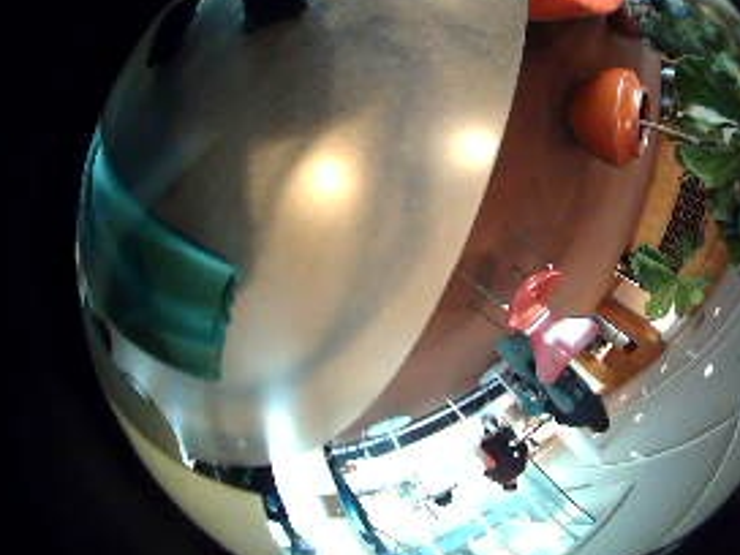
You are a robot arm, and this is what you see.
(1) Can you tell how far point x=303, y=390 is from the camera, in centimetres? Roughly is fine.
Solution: 11 centimetres.
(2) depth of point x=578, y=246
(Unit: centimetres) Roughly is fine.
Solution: 143 centimetres.
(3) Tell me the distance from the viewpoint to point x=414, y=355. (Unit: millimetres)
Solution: 1565 millimetres.
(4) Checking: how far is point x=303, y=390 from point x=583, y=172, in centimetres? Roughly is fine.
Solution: 207 centimetres.
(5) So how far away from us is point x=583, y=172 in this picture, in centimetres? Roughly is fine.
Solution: 88 centimetres.
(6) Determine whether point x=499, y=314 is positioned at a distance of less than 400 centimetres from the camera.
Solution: Yes.
